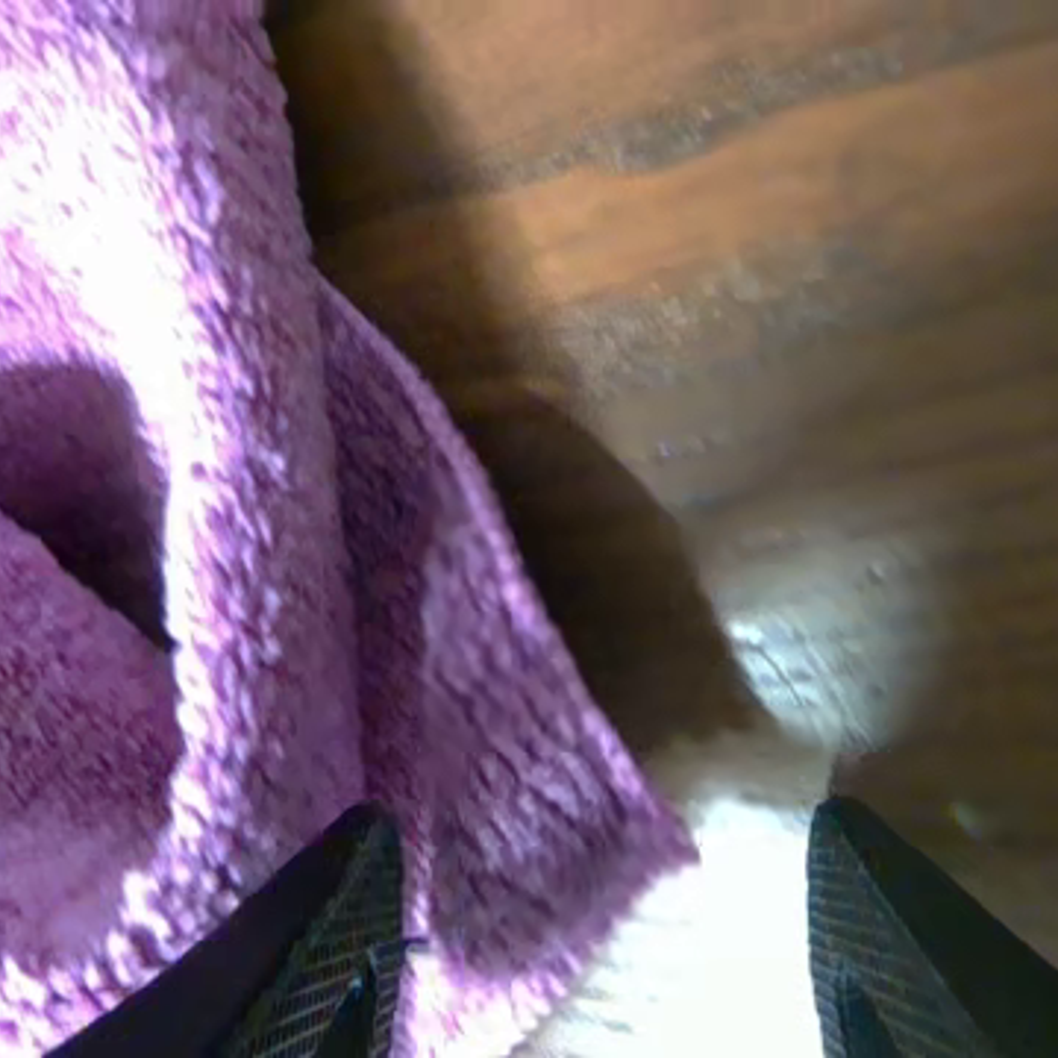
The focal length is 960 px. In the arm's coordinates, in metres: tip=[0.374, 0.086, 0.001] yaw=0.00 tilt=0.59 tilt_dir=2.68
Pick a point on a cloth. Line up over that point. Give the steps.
Cloth: pixel (22, 589)
Going straight down, the gripper lands at: (607, 863)
Offset right in the picture: about -0.069 m
Offset up in the picture: about 0.024 m
Picture right, in the arm's axes = (cos(yaw), sin(yaw)) = (cos(0.00), sin(0.00)) = (1.000, 0.000)
Picture up, in the arm's axes = (-sin(yaw), cos(yaw)) = (0.000, 1.000)
Move = offset right * picture right + offset up * picture up = -0.069 * (1.000, 0.000) + 0.024 * (0.000, 1.000) = (-0.069, 0.024) m
Goal = tip + move = (0.374, 0.086) + (-0.069, 0.024) = (0.305, 0.110) m
Distance to move = sqrt((-0.069)^2 + 0.024^2) = 0.073 m
Lined up before the move (within 0.02 m)? 0.073 >= 0.02, so no
